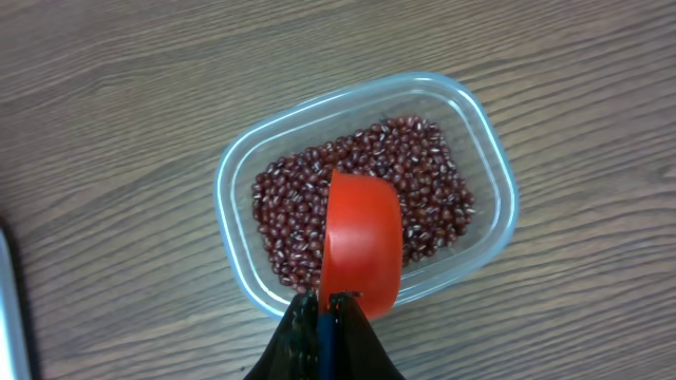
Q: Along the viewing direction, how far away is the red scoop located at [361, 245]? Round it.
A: 12 cm, roughly.
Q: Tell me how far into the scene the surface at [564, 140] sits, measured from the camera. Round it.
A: Its depth is about 26 cm.
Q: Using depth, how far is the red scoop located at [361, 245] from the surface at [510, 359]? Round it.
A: Somewhere around 19 cm.
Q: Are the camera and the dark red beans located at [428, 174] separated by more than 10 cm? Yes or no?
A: Yes.
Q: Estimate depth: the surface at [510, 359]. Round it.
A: I'd estimate 23 cm.
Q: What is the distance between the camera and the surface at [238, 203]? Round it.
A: It's roughly 20 cm from the lens.
